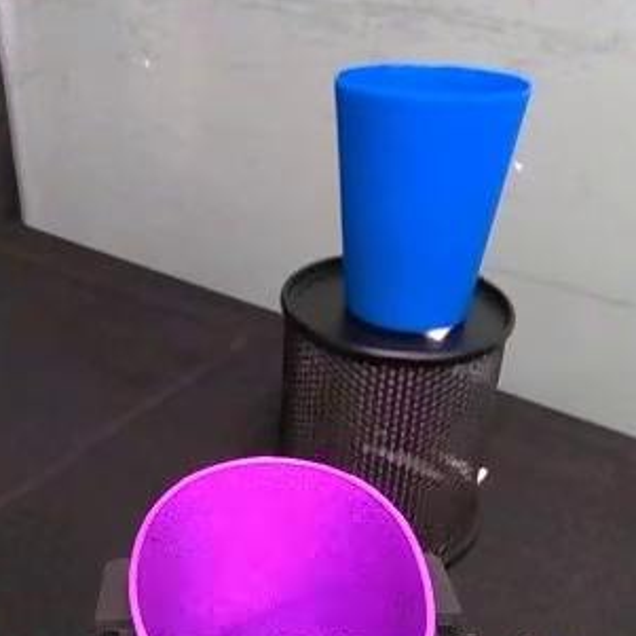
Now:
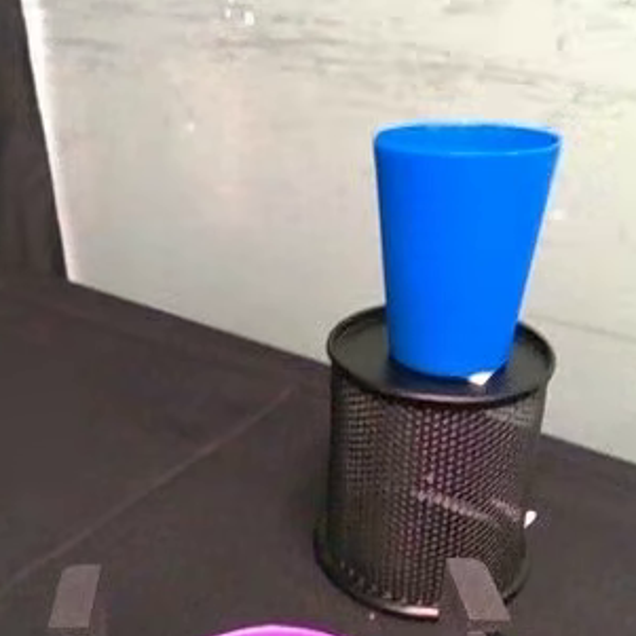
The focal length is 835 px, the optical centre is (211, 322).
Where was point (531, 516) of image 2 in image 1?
[483, 474]
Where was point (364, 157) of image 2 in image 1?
[325, 100]
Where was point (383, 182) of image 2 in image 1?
[344, 127]
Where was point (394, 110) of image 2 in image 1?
[356, 53]
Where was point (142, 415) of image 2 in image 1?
[89, 363]
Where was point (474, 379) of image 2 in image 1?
[432, 334]
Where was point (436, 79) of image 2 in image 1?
[401, 22]
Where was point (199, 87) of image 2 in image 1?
[156, 23]
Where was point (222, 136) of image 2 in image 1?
[180, 75]
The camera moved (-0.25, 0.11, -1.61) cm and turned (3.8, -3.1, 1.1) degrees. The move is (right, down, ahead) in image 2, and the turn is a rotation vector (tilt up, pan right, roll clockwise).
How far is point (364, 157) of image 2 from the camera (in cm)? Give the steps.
Same point in image 1: (325, 100)
Lens distortion: small
Without the rotation = (325, 100) rotated by (-3.8, 3.1, -1.1) degrees = (366, 154)
Shift in y = 154 − 157 = -3 px, too small to triangulate
Depth ≈ 77.8 cm
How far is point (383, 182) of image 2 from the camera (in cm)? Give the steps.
Same point in image 1: (344, 127)
Lens distortion: small
Without the rotation = (344, 127) rotated by (-3.8, 3.1, -1.1) degrees = (385, 180)
Shift in x = 385 − 383 = 2 px, too small to triangulate
Depth ≈ 28.6 cm
